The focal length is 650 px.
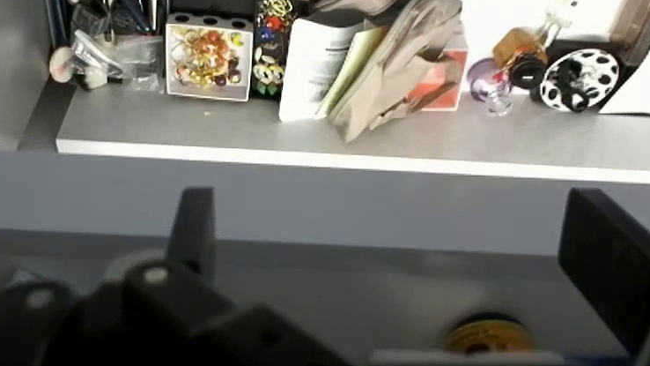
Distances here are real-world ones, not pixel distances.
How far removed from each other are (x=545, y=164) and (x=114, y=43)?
1.895 feet

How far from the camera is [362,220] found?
0.345 m

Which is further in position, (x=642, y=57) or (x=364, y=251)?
(x=642, y=57)

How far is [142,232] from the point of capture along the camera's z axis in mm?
319

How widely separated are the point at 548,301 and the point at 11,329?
1.084 ft

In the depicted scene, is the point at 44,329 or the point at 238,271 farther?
the point at 238,271

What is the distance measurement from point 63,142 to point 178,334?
0.750 metres

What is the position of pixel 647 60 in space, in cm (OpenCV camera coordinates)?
(40.8, -15.7, 85.6)

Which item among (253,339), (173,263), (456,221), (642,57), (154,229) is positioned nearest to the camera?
(253,339)

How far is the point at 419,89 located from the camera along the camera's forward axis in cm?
84.5

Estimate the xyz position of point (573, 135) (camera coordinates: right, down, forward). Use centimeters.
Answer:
(33.4, -6.6, 90.7)

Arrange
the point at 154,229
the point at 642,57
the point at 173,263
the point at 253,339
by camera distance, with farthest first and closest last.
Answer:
the point at 642,57 → the point at 154,229 → the point at 173,263 → the point at 253,339

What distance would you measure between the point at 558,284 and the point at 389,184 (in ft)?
0.339

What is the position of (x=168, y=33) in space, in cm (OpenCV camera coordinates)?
(-19.6, -18.7, 78.7)

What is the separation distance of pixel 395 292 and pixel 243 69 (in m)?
0.531

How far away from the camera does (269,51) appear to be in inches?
32.66

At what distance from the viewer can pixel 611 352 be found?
16.55 inches

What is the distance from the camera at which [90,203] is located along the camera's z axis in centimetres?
32.7

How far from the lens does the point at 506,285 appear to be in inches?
14.31

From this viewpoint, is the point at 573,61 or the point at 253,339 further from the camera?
the point at 573,61

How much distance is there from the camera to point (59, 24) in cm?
78.3

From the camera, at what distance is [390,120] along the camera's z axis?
0.870 metres

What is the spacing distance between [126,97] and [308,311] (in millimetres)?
571
